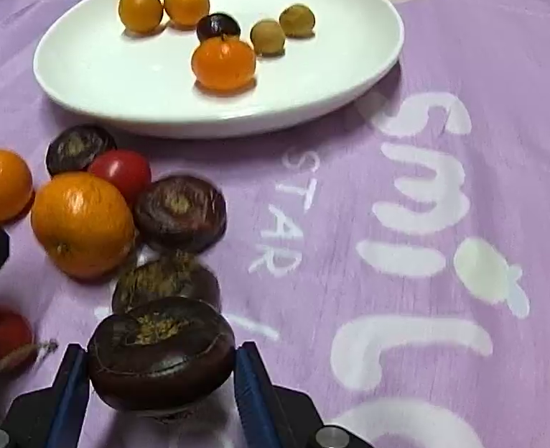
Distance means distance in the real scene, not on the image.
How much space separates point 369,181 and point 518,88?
0.16 metres

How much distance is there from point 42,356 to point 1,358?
0.02 meters

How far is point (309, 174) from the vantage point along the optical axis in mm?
223

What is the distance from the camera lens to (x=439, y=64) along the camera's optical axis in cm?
29.0

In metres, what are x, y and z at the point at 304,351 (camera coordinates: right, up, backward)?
(0.012, -0.047, -0.161)

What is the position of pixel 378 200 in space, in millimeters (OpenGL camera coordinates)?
(51, 12, -211)

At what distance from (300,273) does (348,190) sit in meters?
0.06

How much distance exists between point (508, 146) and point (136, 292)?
0.721 feet

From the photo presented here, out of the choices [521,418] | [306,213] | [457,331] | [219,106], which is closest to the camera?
[521,418]

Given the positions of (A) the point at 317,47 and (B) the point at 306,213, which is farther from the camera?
(A) the point at 317,47

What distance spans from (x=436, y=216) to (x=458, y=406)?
9.0 centimetres

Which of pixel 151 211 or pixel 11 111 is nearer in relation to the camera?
pixel 151 211

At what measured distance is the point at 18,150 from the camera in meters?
0.24

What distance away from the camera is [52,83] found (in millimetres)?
241

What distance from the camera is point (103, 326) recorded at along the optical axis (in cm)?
11.3

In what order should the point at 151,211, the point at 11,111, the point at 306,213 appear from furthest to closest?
the point at 11,111
the point at 306,213
the point at 151,211

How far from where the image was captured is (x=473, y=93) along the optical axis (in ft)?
0.88

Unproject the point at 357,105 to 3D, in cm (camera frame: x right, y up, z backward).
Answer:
(5.2, 7.1, -26.0)

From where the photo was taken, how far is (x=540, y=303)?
169 millimetres

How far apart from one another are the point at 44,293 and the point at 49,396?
11.0 cm

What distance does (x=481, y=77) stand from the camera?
28.0 centimetres

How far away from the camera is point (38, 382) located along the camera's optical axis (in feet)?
0.49

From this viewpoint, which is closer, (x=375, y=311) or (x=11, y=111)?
(x=375, y=311)
